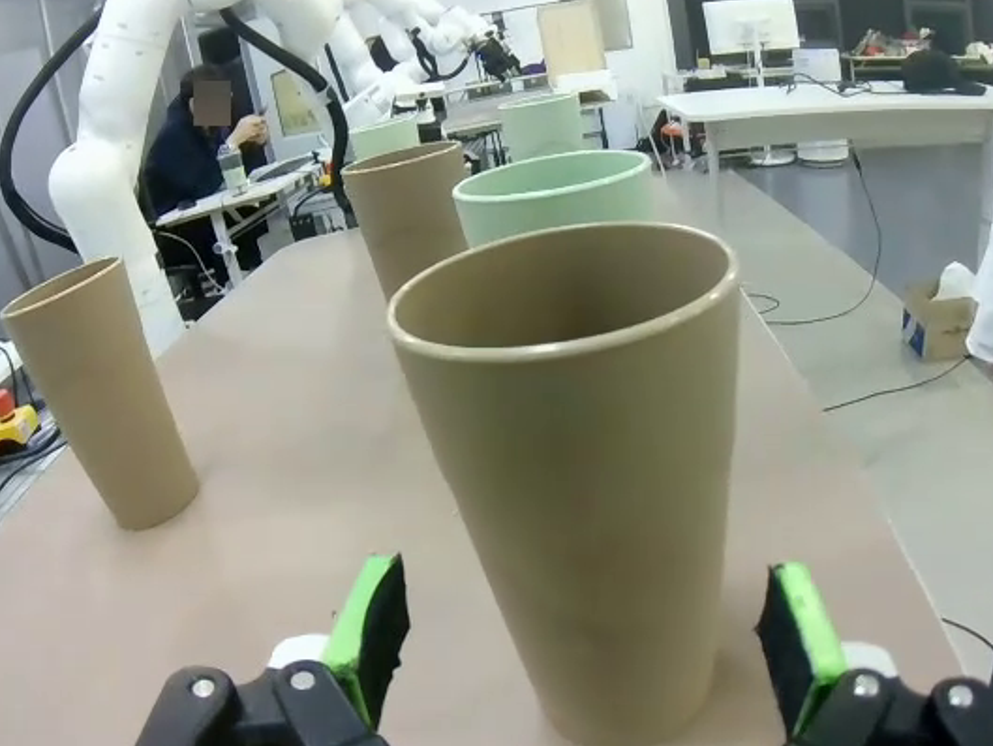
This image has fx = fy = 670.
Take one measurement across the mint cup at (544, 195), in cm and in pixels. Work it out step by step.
True size ≈ 8.1 cm
Edge pixels: (457, 208), (650, 180)
Apparent size = √((650 − 457)² + (208 − 180)²) = 195 px
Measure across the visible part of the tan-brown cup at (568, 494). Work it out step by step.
True size ≈ 7.0 cm
Edge pixels: (470, 531), (732, 434)
Apparent size = √((732 − 470)² + (531 − 434)²) = 279 px
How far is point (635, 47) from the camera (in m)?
5.451
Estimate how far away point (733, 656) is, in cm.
23.1
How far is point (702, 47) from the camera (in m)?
5.570
